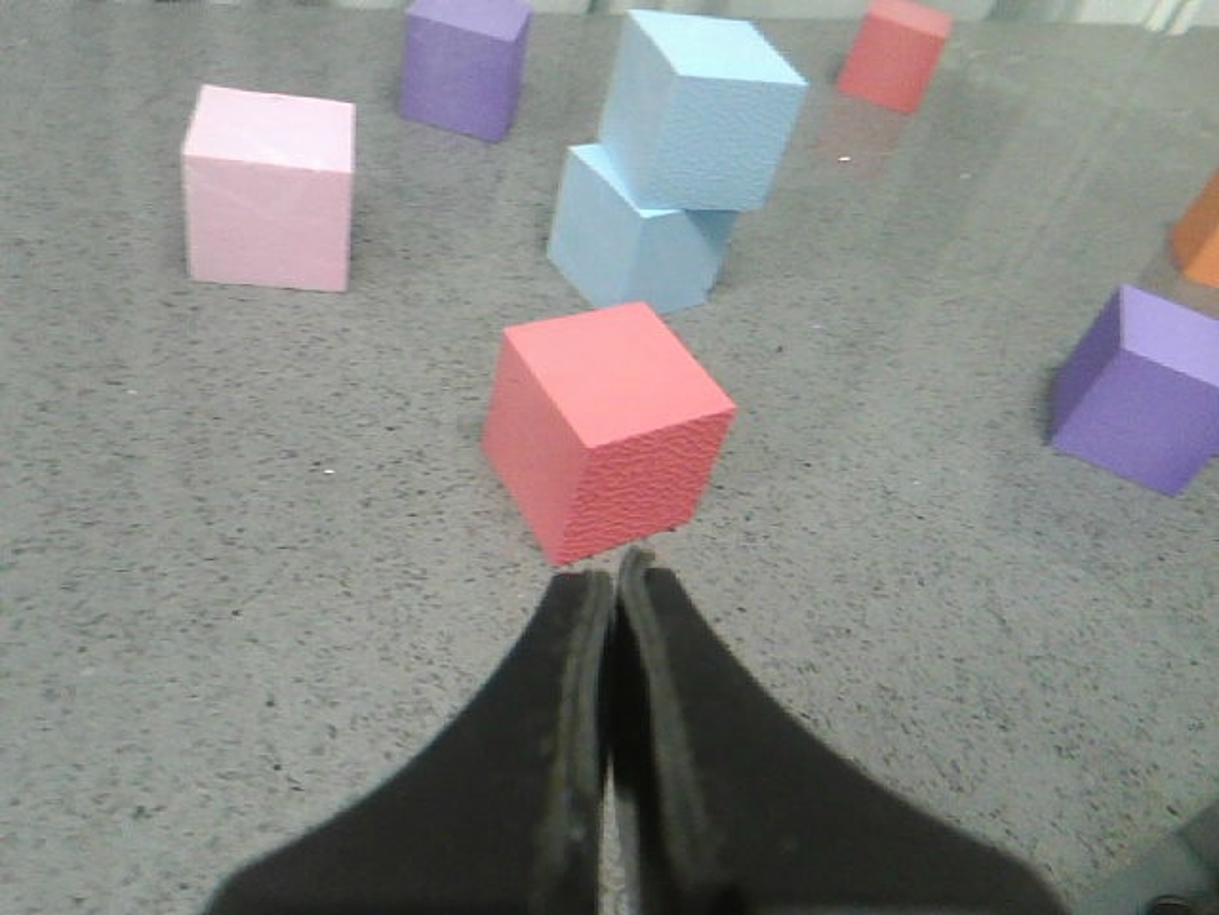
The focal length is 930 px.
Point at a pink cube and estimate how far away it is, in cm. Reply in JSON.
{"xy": [606, 420], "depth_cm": 29.9}
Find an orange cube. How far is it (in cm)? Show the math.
Position in the image: (899, 42)
Edges: (855, 36), (934, 69)
Span in the image = √((934 − 855)² + (69 − 36)²) = 86 px
Physical span ≈ 6.3 cm
Distance = focal length × physical span ÷ span in the image = 930 × 6.3 ÷ 86 = 68.1 cm
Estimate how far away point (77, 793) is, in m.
0.241
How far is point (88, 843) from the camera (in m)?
0.233
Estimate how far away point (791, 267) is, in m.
0.513
